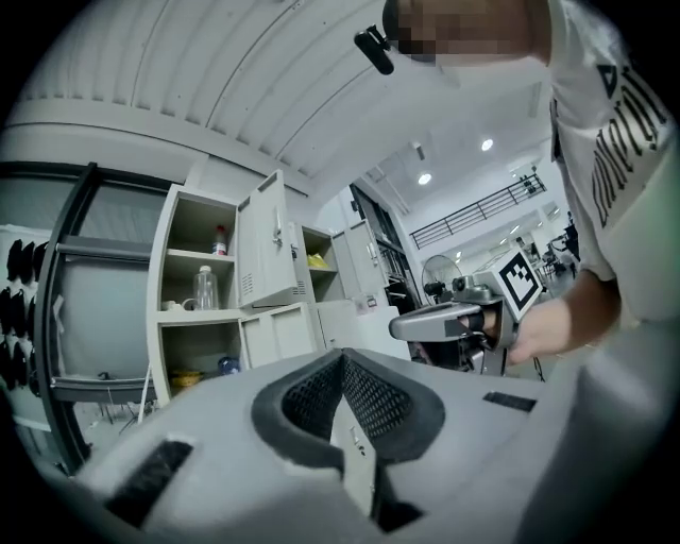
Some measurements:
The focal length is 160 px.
Between point 327,256 and point 335,340, what's the distance? [inches] No need to be exact. Spell it out.
Twenty-two inches
Find a bottle and give the pixel.
205,286
Is point 194,327 nearer the camera than point 452,324, or is it the reverse?
Point 452,324
